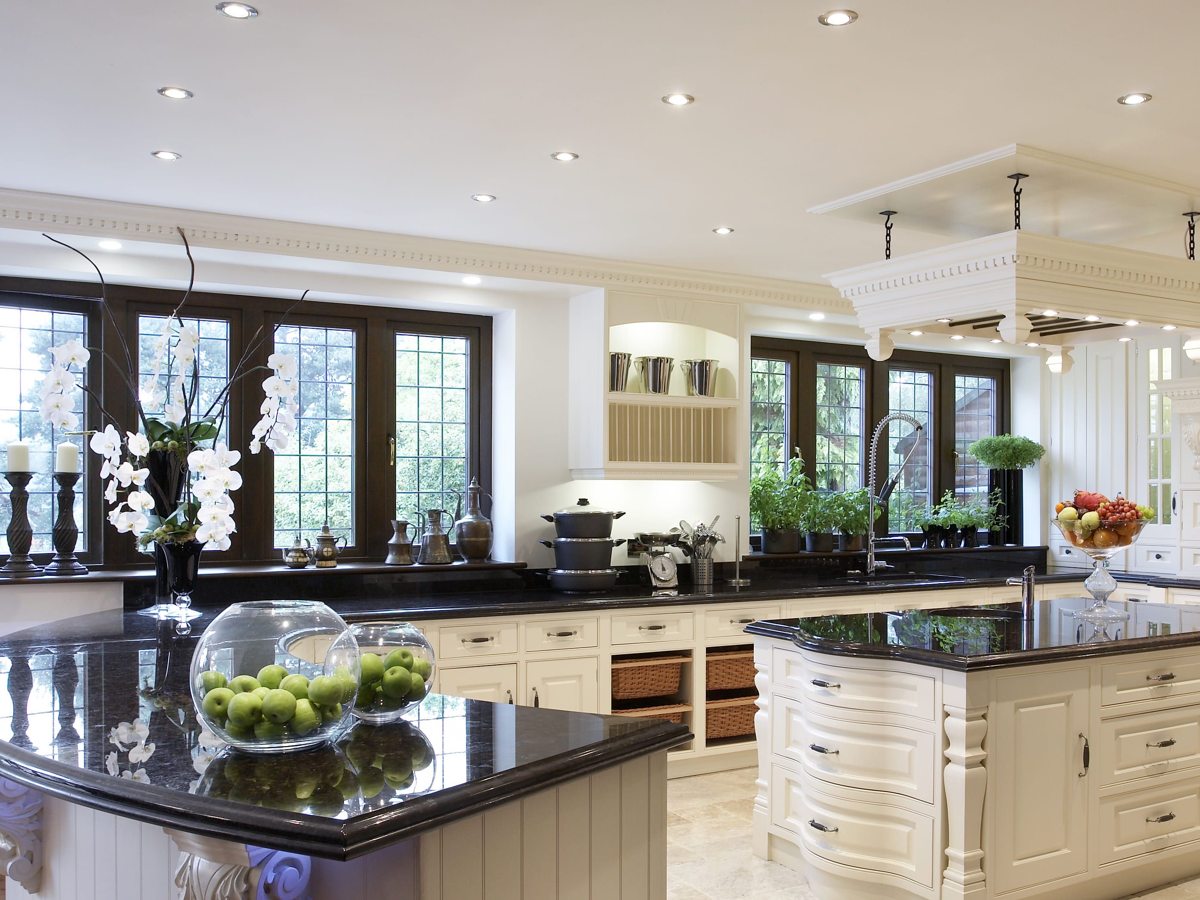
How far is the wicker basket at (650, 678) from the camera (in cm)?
529.7
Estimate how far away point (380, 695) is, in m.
1.941
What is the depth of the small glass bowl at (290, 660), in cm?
175.2
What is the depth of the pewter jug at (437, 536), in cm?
536.7
